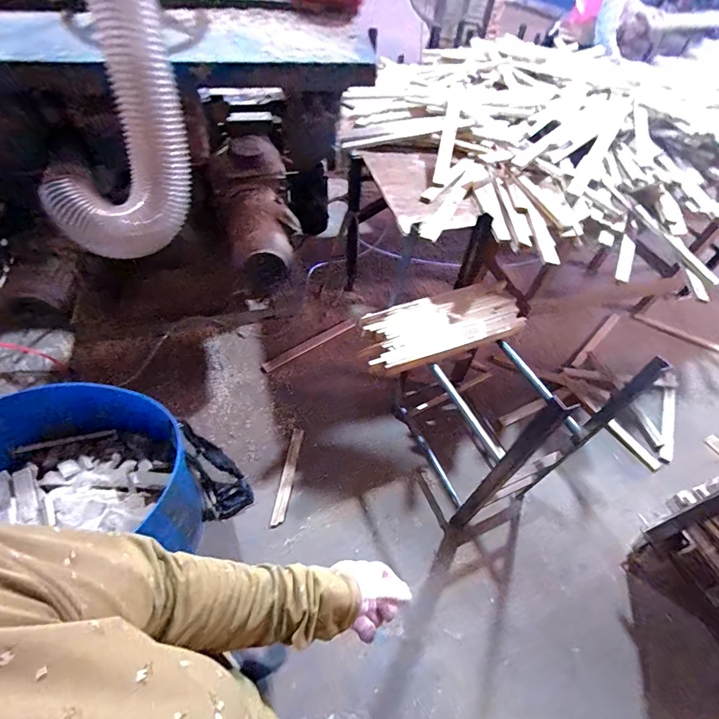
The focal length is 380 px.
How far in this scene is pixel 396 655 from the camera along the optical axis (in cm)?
107.0

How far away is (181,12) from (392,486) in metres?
1.524

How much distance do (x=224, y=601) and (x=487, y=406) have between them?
1.387m

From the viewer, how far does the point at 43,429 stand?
1097 mm

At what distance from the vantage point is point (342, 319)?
1.937m

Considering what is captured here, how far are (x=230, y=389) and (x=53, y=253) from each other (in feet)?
2.465

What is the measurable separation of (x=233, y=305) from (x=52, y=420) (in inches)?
33.22

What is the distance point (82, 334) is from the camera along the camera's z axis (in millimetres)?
1632

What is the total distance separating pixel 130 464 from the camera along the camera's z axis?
3.723ft

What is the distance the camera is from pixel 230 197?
1.400 m

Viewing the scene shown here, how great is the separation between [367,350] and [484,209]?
2.060 feet

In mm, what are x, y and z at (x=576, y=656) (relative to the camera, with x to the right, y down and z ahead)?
(627, 861, 1101)

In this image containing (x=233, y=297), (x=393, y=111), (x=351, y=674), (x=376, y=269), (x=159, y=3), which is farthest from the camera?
(x=376, y=269)

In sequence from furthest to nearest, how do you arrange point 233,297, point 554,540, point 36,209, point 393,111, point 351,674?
point 233,297, point 393,111, point 554,540, point 36,209, point 351,674

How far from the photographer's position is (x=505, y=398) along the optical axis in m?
1.581

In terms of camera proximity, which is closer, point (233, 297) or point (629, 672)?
point (629, 672)

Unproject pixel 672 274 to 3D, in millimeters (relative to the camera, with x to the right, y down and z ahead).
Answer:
(1490, -405, 1812)

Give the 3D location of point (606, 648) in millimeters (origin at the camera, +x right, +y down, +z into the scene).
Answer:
(728, 852, 1120)

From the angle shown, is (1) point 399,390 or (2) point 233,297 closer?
(1) point 399,390

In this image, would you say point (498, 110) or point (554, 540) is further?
point (498, 110)

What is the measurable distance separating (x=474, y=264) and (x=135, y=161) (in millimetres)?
1080

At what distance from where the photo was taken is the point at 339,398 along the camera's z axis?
1602 millimetres

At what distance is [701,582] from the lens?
114.1 centimetres
